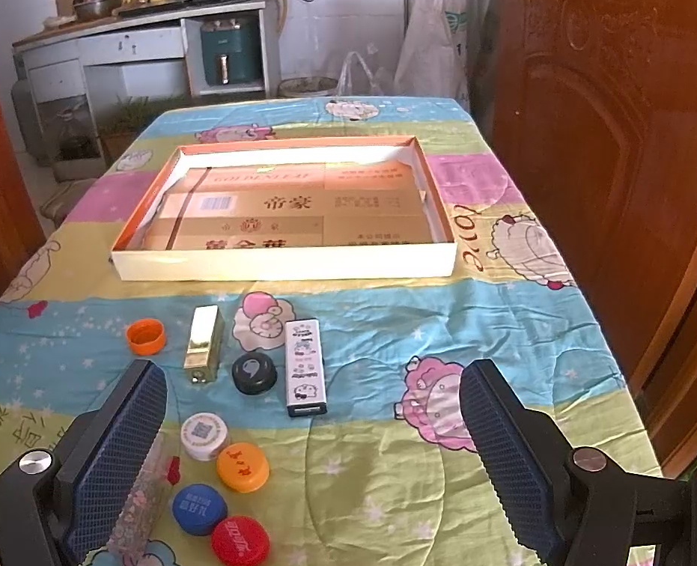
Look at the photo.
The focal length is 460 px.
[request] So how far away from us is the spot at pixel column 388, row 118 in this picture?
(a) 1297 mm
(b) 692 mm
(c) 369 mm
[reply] (b) 692 mm
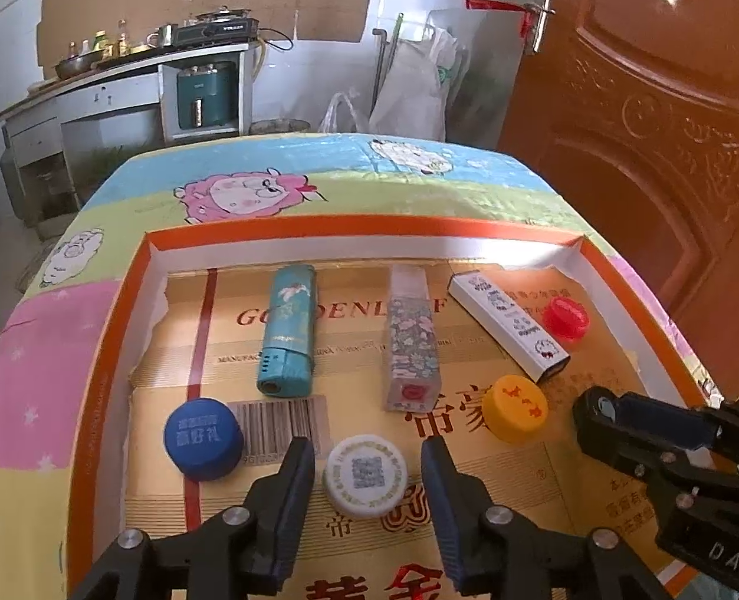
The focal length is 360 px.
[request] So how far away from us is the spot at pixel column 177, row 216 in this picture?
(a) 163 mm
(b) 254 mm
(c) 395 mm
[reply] (b) 254 mm
